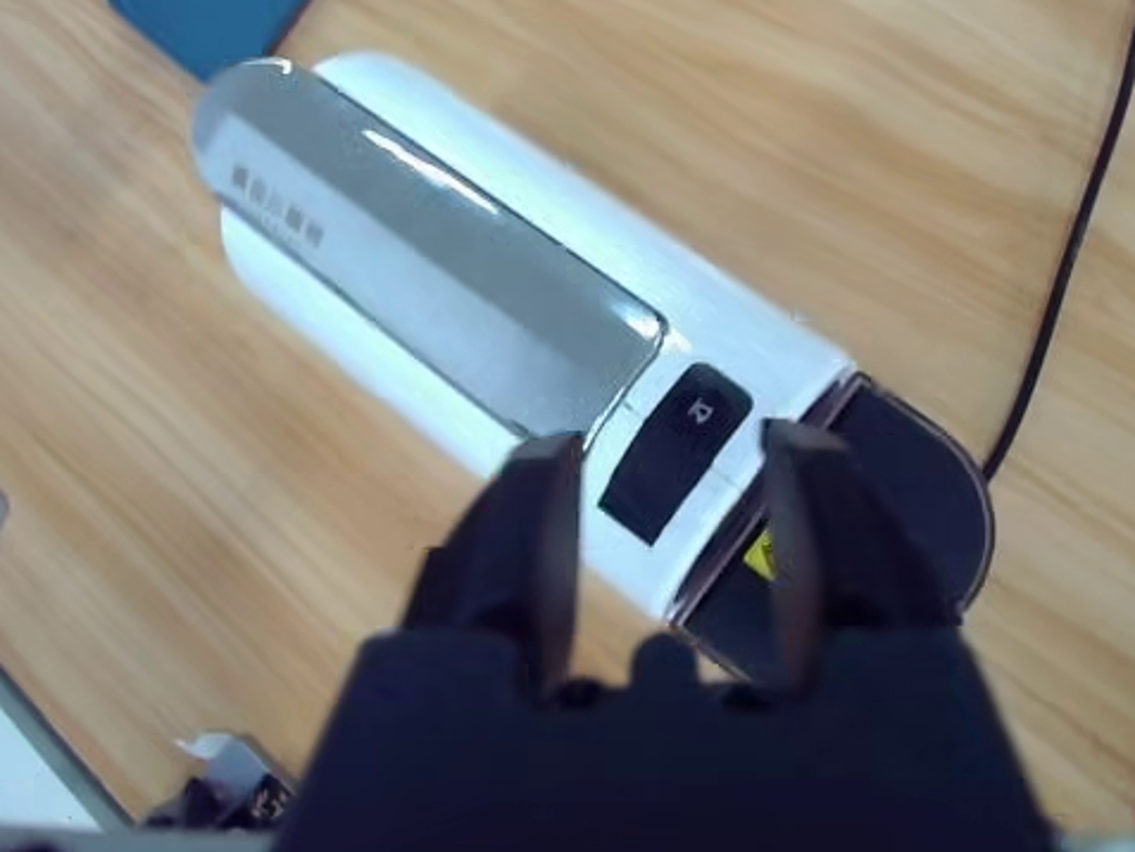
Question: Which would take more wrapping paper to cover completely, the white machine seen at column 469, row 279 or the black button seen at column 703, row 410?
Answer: the white machine

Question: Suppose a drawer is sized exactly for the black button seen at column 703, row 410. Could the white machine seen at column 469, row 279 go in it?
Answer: no

